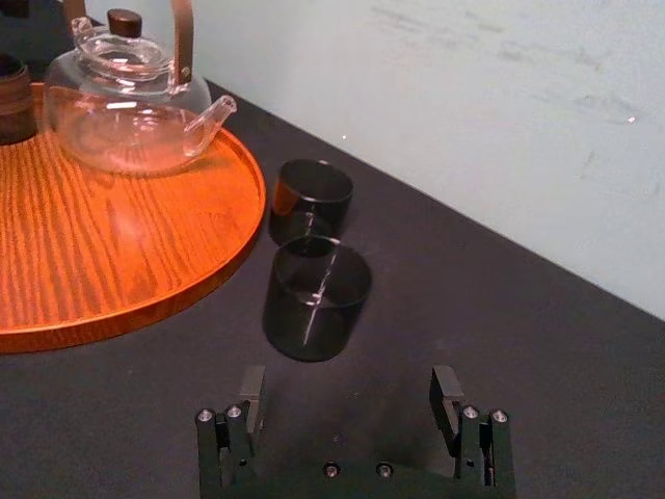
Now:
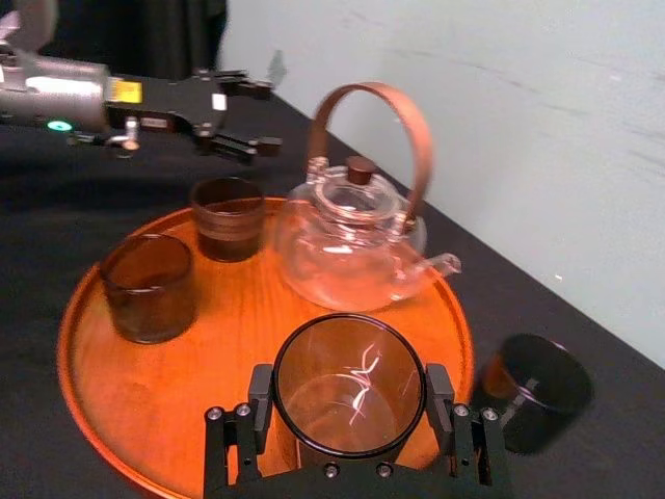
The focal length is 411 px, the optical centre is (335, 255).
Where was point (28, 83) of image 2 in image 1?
out of view
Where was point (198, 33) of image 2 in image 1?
out of view
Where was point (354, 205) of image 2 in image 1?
[125, 58]
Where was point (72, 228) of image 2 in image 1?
out of view
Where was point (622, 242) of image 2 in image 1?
[381, 92]
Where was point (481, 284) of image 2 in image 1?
[278, 148]
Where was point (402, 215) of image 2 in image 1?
[175, 63]
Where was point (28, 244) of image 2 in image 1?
out of view
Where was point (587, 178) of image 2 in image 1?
[348, 39]
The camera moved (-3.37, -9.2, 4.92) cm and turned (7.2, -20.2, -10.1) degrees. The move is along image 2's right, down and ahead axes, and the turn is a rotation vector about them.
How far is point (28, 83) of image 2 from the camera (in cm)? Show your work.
In image 1: out of view, so can't triangulate
Depth by eye ≈ 31.9 cm
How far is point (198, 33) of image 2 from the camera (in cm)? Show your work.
In image 1: out of view, so can't triangulate
Depth by eye ≈ 93.9 cm
